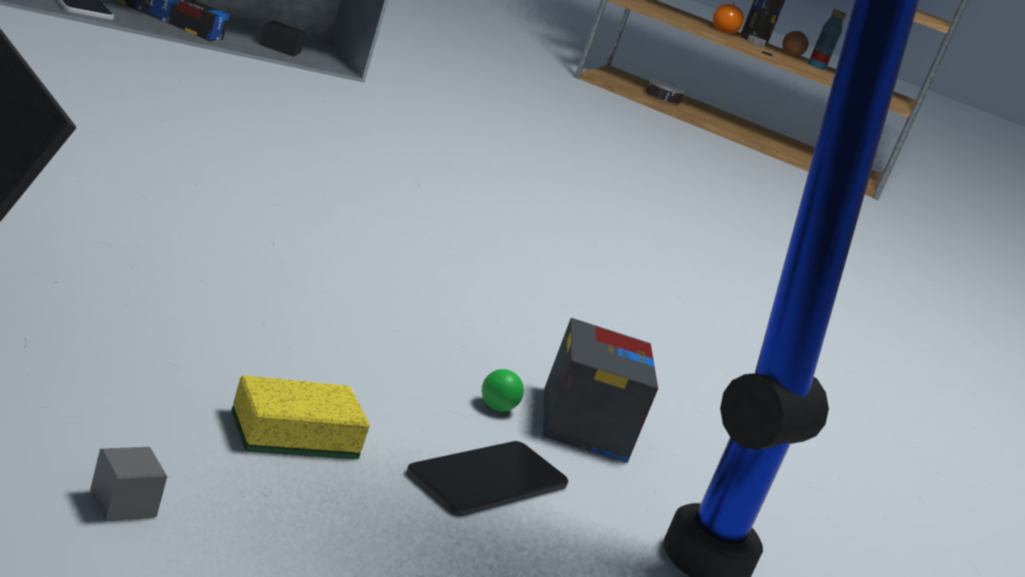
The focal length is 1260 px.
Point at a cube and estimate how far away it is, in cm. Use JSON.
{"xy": [128, 483], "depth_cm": 83.5}
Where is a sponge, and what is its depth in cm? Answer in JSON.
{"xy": [299, 417], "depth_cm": 98.0}
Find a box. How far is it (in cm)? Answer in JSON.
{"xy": [599, 390], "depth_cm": 114.3}
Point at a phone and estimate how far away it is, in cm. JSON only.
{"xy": [486, 477], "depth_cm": 104.3}
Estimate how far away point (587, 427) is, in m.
1.16
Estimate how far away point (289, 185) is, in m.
1.56
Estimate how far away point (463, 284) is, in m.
1.45
